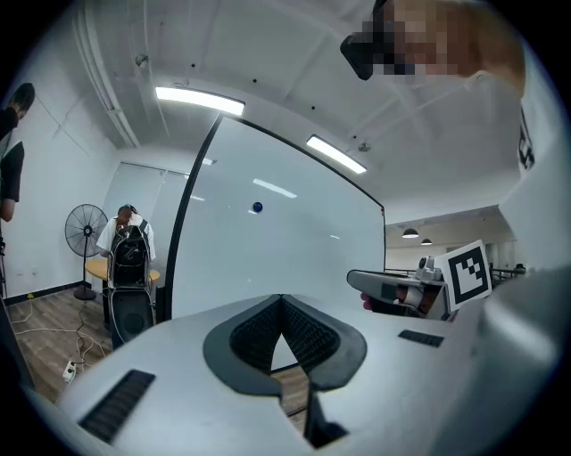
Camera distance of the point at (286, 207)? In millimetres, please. 455 mm
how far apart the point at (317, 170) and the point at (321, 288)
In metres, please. 0.496 m
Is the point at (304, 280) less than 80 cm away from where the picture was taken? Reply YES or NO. YES
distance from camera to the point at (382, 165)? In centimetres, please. 267.4 cm
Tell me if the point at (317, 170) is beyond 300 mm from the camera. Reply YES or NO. YES
